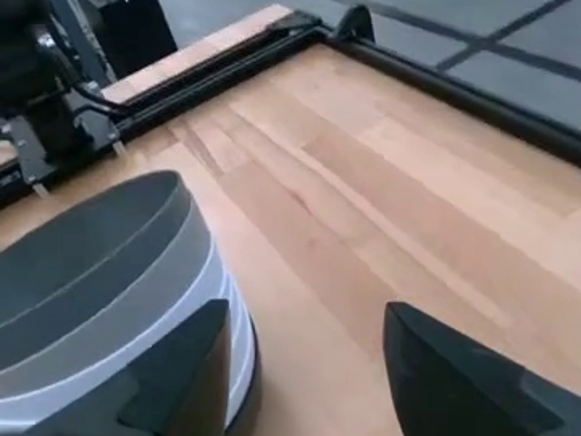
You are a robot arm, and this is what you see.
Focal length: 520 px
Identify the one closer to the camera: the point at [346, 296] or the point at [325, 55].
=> The point at [346, 296]
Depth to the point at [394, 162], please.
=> 50.7 centimeters
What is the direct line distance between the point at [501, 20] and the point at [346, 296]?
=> 248.4 centimeters
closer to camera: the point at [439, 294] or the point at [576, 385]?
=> The point at [576, 385]
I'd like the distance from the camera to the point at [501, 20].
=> 248.7 centimeters
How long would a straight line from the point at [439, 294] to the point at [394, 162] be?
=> 16.6 centimeters
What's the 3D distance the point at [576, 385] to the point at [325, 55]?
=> 52.3 centimeters
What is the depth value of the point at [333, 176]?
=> 51.4 centimeters
